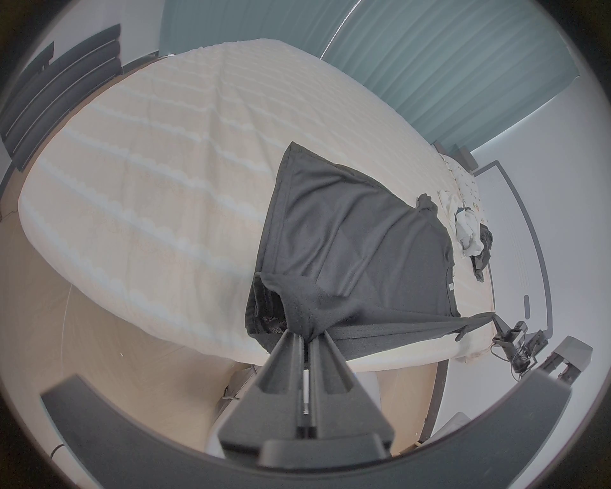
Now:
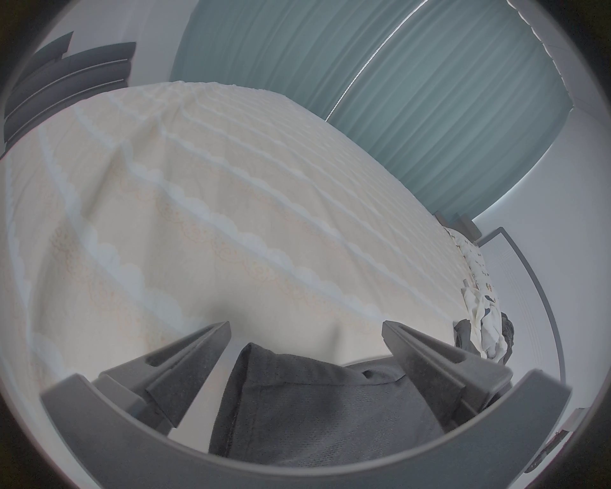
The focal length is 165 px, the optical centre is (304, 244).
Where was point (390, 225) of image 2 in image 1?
[365, 129]
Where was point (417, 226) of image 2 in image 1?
[396, 138]
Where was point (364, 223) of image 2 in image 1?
[342, 124]
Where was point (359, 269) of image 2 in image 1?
[336, 139]
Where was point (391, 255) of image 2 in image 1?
[360, 141]
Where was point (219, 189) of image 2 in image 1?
[267, 105]
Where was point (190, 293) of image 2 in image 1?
[268, 132]
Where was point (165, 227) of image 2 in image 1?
[253, 116]
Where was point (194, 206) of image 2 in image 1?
[260, 111]
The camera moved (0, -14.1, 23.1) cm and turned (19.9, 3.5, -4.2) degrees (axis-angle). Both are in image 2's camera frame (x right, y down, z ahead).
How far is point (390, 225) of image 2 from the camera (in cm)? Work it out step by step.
In image 1: (365, 129)
Lens distortion: too large to triangulate
Depth ≈ 34.1 cm
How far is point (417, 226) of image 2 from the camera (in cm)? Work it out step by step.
In image 1: (396, 138)
Lens distortion: too large to triangulate
Depth ≈ 50.5 cm
